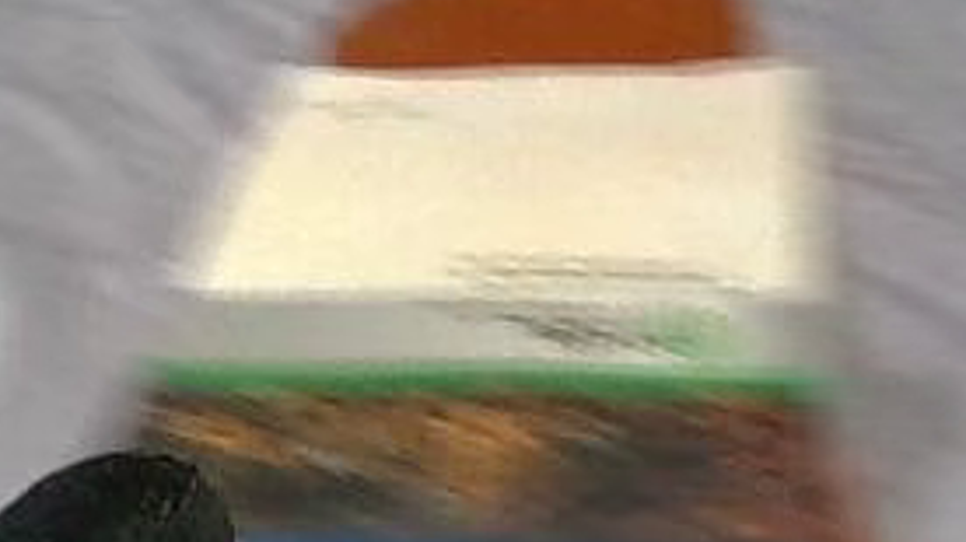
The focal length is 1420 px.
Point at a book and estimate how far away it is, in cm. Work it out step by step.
Position in the image: (495, 361)
Endpoints: (148, 399), (830, 388)
Apparent size = √((830 − 148)² + (399 − 388)²) = 682 px
True size ≈ 19.3 cm
Depth = focal length × true size / apparent size = 1420 × 19.3 / 682 = 40.2 cm
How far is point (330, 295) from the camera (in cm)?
43.6
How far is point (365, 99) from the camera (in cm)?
52.8
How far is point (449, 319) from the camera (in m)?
0.422
